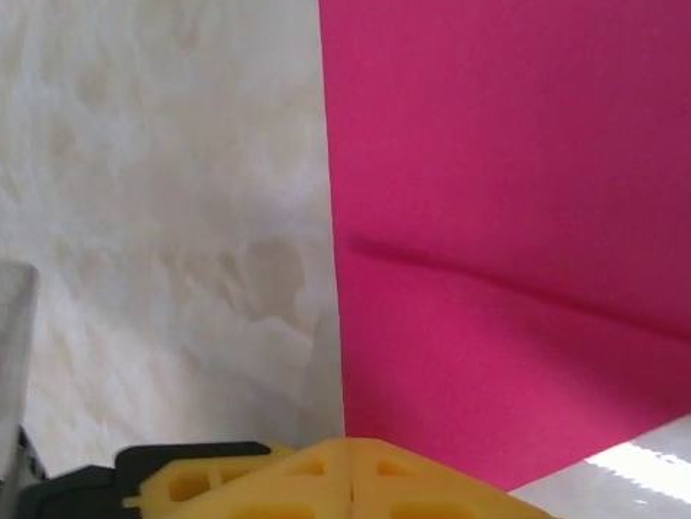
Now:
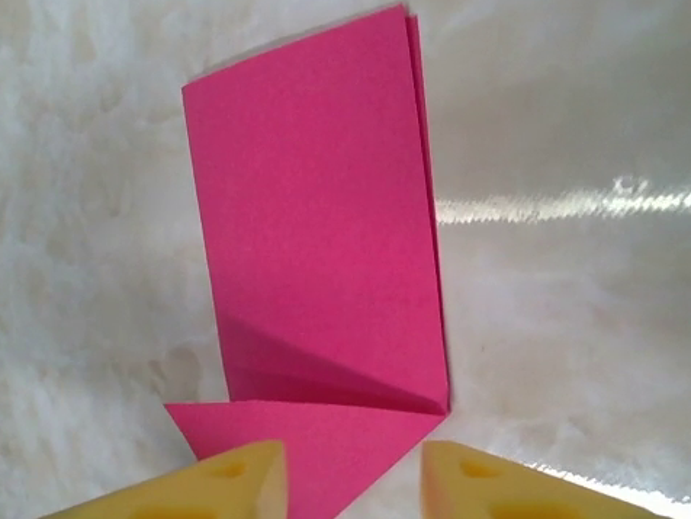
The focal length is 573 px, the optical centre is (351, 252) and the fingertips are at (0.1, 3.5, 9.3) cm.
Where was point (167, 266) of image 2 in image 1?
[267, 120]
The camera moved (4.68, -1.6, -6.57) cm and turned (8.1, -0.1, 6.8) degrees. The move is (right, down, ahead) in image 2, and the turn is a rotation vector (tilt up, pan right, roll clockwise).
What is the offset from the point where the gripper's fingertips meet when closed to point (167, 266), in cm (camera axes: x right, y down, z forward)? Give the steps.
Same point in image 1: (267, 120)
Lens distortion: small
With the camera's turn undone = (267, 120) rotated by (-8.1, 0.1, -6.8) degrees = (260, 213)
Shift in x = 260 − 167 = 93 px
Pixels from centre = 260 − 351 = -91 px
Depth = (focal length × move right − pixels from centre × move ahead) ÷ shift = (573 × 4.68 − (-91) × (-6.57)) ÷ 93 = (2681.64 − 597.87) ÷ 93 = 2083.77 ÷ 93 = 22.4 cm
Right of the camera = (x − centre x) × depth ÷ focal length = (167 − 351) × 22.4 ÷ 573 = -7.2 cm
Down from the camera = (y − centre y) × depth ÷ focal length = (266 − 252) × 22.4 ÷ 573 = 0.5 cm
From the fingertips = (right, down, depth) − fingertips = (-7.2, 0.5, 22.4) − (0.1, 3.5, 9.3) = (-7.3, -3.0, 13.1) cm
Between the fingers? no
